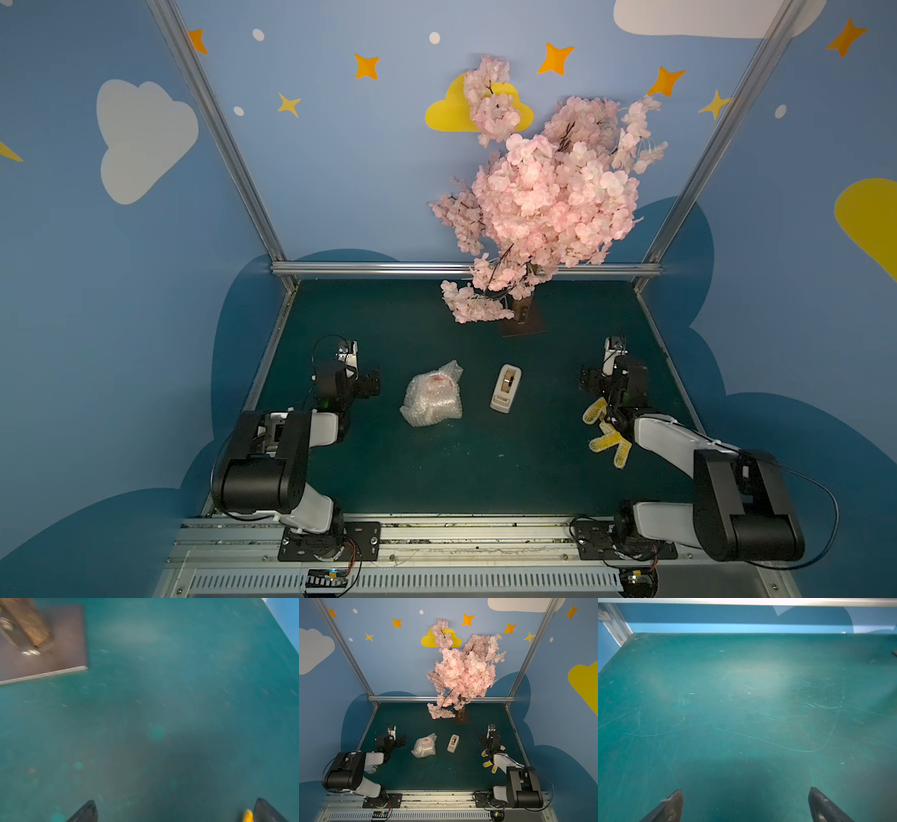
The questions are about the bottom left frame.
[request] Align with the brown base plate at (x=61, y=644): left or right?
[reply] left
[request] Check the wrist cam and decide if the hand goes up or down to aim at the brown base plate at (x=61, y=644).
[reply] up
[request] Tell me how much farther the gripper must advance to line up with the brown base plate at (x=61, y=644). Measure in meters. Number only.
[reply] 0.219
